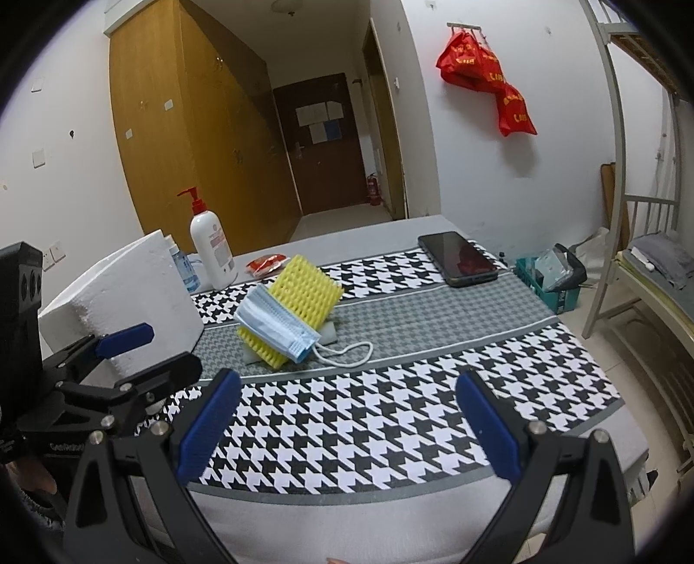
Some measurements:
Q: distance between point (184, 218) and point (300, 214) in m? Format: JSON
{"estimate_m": 2.53}
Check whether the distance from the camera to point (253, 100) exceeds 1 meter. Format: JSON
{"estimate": true}
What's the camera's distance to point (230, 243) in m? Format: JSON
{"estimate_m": 1.59}
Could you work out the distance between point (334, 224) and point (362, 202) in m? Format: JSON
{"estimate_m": 0.90}
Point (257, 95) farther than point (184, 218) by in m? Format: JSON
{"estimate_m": 0.89}
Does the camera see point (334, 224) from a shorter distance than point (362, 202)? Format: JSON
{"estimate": true}
